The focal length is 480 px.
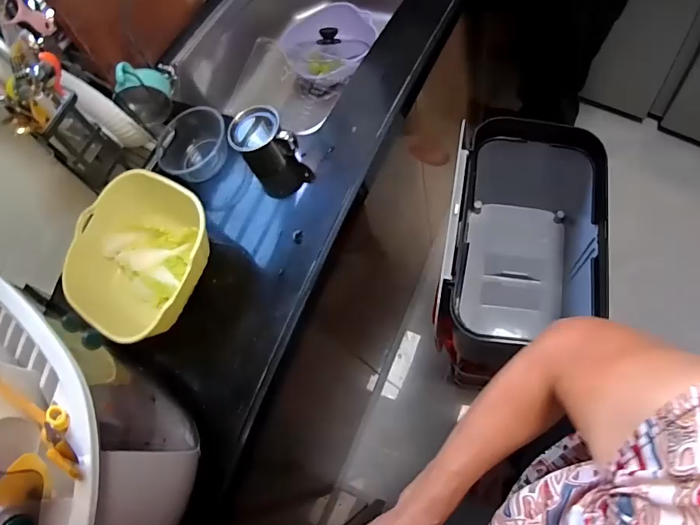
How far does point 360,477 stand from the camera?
1.252 meters

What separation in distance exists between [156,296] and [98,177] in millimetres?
199

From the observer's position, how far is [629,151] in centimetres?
141.2

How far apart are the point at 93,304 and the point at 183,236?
0.546ft

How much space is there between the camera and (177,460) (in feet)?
1.496

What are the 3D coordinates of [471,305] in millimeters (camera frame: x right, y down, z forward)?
(218, 80, 843)

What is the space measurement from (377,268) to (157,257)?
29.58 inches

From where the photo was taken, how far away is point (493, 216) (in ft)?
2.806

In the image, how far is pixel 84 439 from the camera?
0.321m

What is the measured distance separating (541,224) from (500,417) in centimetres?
57.9

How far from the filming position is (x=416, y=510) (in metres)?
0.356

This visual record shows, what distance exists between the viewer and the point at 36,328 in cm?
37.5

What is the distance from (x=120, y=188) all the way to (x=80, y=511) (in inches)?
17.69

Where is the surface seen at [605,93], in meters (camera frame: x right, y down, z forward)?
(0.874, -0.590, 1.409)

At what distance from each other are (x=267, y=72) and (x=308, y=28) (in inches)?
5.48

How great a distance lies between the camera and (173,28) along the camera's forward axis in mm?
807

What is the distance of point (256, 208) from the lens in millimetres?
1641

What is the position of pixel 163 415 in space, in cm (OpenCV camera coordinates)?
(-23.6, 18.8, 53.8)
